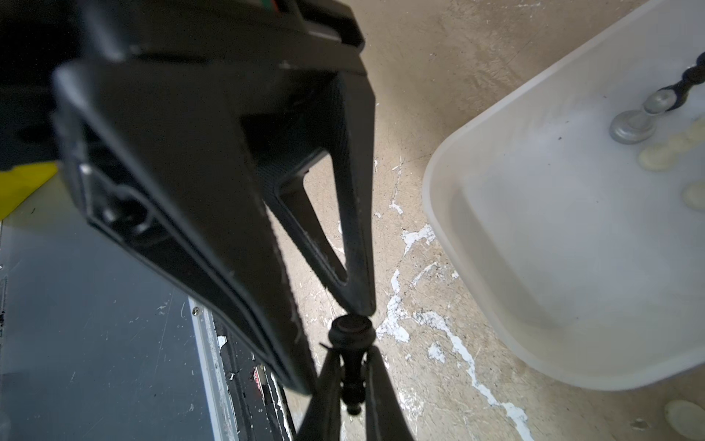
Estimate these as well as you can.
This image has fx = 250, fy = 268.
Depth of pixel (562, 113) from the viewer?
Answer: Its depth is about 212mm.
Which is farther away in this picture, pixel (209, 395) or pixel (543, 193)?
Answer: Pixel (209, 395).
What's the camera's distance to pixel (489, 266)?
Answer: That's 209mm.
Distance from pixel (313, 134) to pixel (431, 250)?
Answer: About 178mm, straight-line.
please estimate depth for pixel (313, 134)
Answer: About 86mm from the camera.
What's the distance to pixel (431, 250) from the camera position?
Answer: Approximately 231mm.
